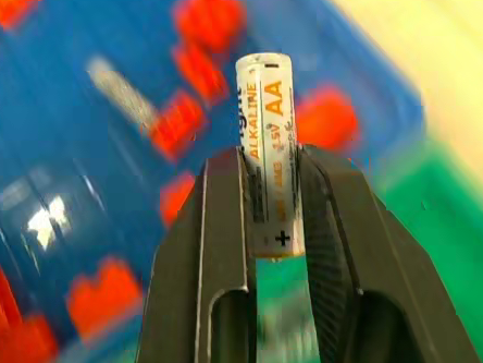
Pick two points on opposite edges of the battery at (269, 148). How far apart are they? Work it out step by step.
Actual size ≈ 4.6 cm
Opposite edges: (263, 54), (276, 257)
Size in pixels = sqrt((276 - 263)^2 + (257 - 54)^2) = 203 px
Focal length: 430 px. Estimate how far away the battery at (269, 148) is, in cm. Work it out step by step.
Depth = focal length * actual size / size in pixels = 430 * 4.6 / 203 = 9.7 cm
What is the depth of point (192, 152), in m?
0.221
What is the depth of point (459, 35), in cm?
25.7
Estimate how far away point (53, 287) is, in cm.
19.7
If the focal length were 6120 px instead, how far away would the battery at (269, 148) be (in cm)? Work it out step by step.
Depth = focal length * actual size / size in pixels = 6120 * 4.6 / 203 = 138.7 cm
